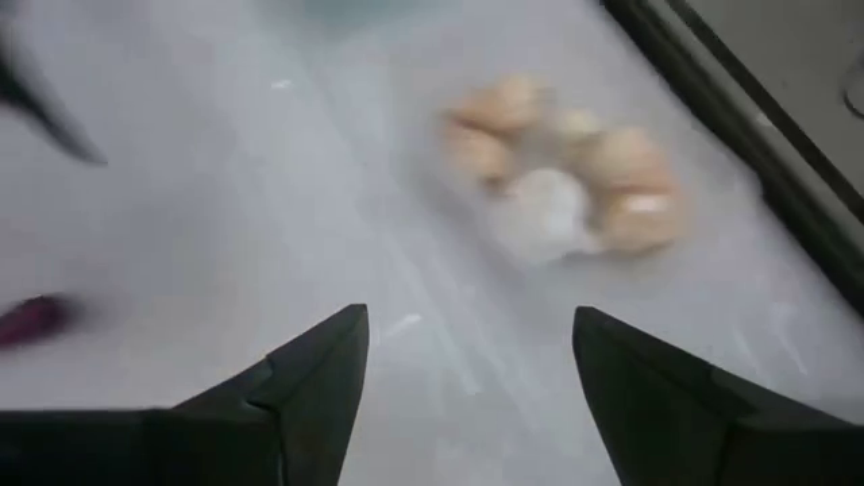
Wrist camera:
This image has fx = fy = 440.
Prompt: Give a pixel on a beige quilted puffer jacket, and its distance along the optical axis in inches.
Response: beige quilted puffer jacket not found

Prompt: Where in the image do you see any cream garlic bulbs, and how far from the camera (in inches)?
Response: (567,184), 9 inches

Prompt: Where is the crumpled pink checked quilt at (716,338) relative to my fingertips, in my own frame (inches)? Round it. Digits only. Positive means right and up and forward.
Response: not in frame

